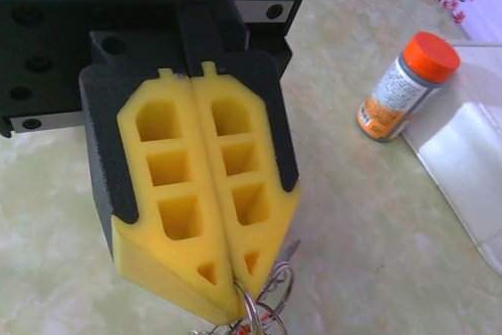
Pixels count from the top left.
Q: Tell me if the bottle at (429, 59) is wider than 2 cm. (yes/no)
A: Yes
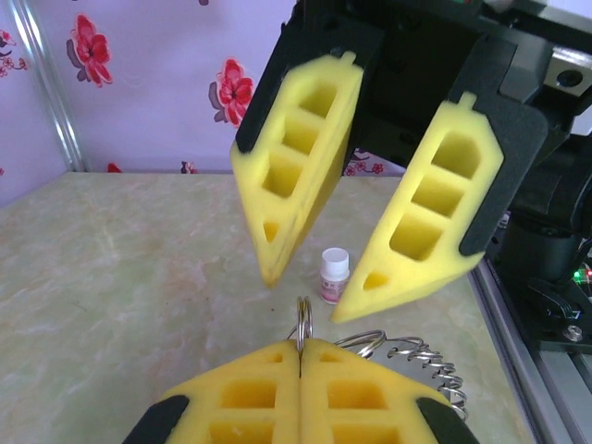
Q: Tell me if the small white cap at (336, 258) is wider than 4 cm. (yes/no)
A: No
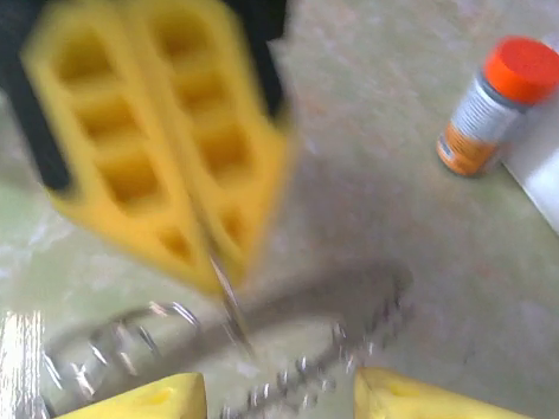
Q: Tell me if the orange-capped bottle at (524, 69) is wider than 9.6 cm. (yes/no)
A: No
